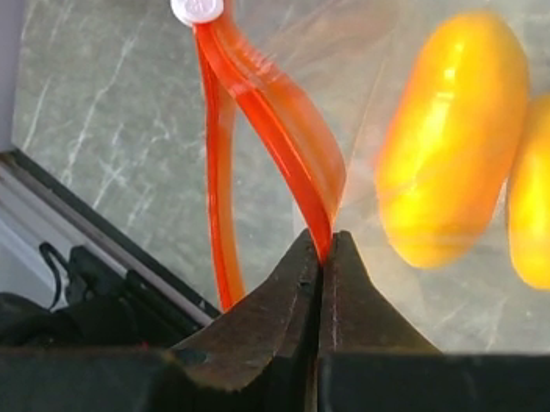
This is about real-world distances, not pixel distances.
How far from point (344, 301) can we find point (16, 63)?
2.398 feet

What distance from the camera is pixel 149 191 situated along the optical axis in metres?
0.581

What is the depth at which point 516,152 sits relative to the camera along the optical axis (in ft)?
0.797

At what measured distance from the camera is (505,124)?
0.234m

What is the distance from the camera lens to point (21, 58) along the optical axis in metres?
0.700

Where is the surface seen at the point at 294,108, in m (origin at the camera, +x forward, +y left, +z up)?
(0.145, -0.005, 0.023)

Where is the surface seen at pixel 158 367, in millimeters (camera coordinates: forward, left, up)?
(37, 7, -9)

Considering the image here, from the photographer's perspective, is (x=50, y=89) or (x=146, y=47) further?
(x=50, y=89)

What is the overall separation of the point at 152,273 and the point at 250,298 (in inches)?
20.03

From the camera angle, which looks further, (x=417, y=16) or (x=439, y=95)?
(x=417, y=16)

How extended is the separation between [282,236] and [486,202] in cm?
24.7

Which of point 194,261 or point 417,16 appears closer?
point 417,16

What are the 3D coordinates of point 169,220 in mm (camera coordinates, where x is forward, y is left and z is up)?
(568, 93, -13)

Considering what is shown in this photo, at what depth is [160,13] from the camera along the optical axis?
53.0cm

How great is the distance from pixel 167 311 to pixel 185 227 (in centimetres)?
8.4

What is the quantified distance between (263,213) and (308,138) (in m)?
0.344

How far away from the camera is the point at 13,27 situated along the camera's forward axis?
0.709 meters

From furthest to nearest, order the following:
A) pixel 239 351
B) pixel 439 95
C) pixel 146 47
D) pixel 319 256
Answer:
pixel 146 47, pixel 439 95, pixel 319 256, pixel 239 351

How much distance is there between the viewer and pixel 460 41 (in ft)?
0.748

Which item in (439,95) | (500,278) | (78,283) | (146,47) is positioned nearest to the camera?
(439,95)

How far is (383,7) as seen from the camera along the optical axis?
1.241ft

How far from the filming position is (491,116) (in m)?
0.231

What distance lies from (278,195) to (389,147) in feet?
0.718
